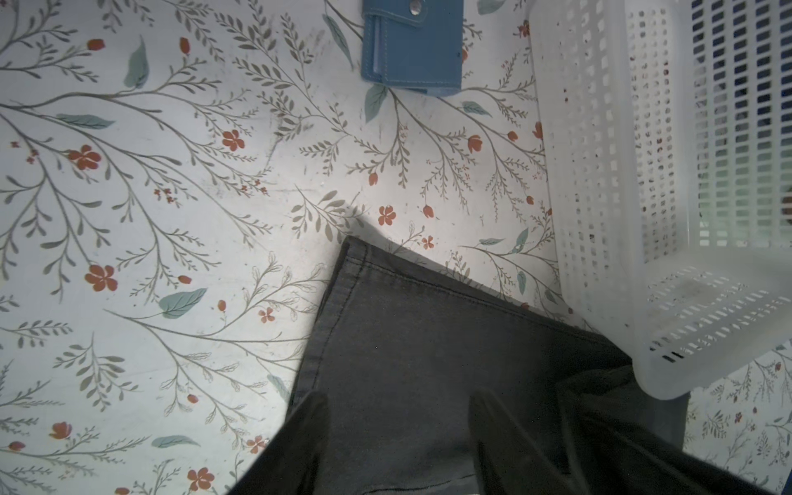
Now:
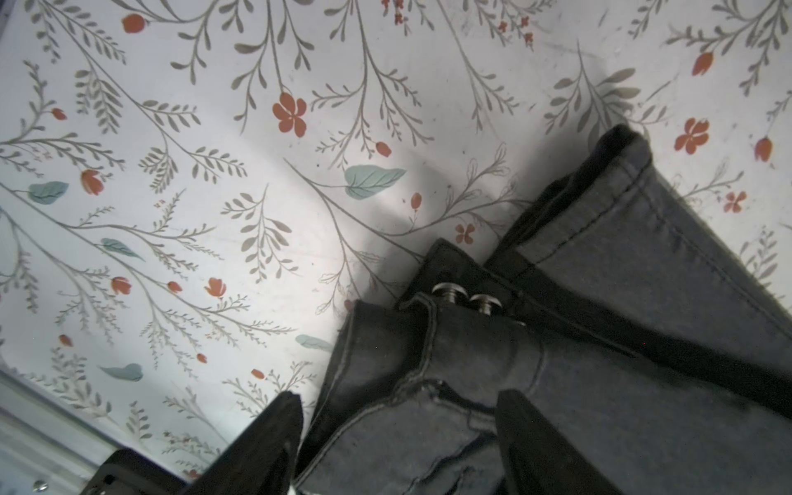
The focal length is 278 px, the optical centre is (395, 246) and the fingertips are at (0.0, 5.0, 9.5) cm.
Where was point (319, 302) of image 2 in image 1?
[164, 405]
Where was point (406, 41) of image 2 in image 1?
[180, 211]
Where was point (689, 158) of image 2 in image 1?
[391, 227]
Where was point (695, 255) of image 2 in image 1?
[424, 288]
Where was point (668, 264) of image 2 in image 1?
[408, 298]
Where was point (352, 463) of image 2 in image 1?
out of view
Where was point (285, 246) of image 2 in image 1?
[121, 372]
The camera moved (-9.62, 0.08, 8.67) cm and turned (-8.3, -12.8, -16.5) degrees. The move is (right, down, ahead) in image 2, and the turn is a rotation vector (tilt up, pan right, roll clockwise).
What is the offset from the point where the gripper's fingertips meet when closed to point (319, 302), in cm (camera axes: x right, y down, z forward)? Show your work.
Same point in image 1: (164, 405)
Lens distortion: small
With the camera's turn undone = (164, 405) rotated by (8.3, 12.8, 16.5) degrees = (239, 288)
Disparity in x = 239 - 319 = -80 px
Pixels from centre = 239 - 395 = -156 px
Depth = (focal length * move right - pixels from centre * move ahead) / disparity = (278 * (-9.62) - (-156) * 8.67) / (-80) = (-2674.36 - (-1352.52)) / (-80) = -1321.84 / (-80) = 16.5 cm
Right of the camera: about -4.5 cm
Down from the camera: about 3.1 cm
Offset = (right, down, depth) - fingertips = (-4.5, 3.1, 16.5) - (0.0, 5.0, 9.5) = (-4.5, -1.9, 7.0) cm
Between the fingers? no
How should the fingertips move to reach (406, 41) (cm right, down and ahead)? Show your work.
Same point in image 1: (180, 211)
Lens distortion: small
With the camera's turn undone = (180, 211) rotated by (8.3, 12.8, 16.5) degrees = (281, 130)
Disparity in x = 281 - 406 = -125 px
Pixels from centre = 281 - 395 = -114 px
Depth = (focal length * move right - pixels from centre * move ahead) / disparity = (278 * (-9.62) - (-114) * 8.67) / (-125) = (-2674.36 - (-988.38)) / (-125) = -1685.98 / (-125) = 13.5 cm
Right of the camera: about 0.6 cm
Down from the camera: about -9.4 cm
Offset = (right, down, depth) - fingertips = (0.6, -9.4, 13.5) - (0.0, 5.0, 9.5) = (0.6, -14.4, 4.0) cm
Between the fingers? no
